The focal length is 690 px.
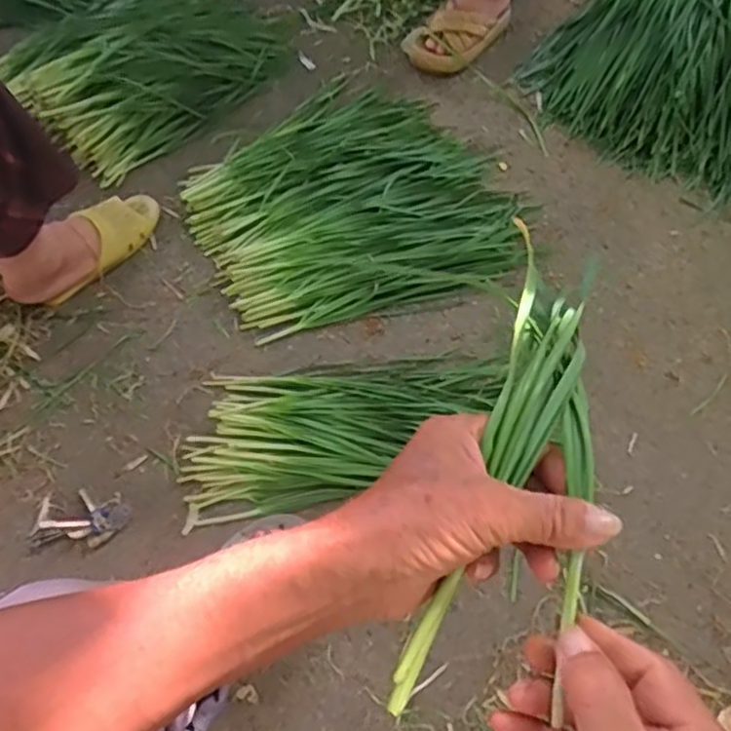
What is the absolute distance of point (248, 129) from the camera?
3.722 ft

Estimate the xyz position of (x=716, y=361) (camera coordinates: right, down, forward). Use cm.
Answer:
(51.3, -0.6, 100.4)

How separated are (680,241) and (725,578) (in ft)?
1.715

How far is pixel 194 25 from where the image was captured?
1223 millimetres

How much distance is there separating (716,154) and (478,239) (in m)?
0.448

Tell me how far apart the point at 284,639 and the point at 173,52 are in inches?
44.32

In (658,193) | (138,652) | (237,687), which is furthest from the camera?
(658,193)

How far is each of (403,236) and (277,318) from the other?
0.767 feet

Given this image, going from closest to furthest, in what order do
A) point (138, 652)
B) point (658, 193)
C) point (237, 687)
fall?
point (138, 652)
point (237, 687)
point (658, 193)

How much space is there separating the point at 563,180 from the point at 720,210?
256 millimetres

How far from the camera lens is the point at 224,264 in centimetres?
105.0

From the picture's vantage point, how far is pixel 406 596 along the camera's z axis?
31.9 centimetres

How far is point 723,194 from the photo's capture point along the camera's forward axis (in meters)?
1.138

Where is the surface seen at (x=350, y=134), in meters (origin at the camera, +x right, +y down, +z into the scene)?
(-0.026, -0.392, 1.170)

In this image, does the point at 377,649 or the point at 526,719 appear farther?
the point at 377,649

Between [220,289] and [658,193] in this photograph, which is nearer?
[220,289]

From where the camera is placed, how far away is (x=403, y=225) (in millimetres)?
1071

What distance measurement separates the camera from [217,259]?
1061 millimetres

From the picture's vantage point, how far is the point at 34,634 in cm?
30.1

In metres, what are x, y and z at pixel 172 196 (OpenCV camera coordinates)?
(-0.320, -0.280, 1.139)

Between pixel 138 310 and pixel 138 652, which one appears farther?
pixel 138 310

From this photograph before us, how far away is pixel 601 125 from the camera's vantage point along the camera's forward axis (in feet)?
3.924

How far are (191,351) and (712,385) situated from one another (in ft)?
2.462
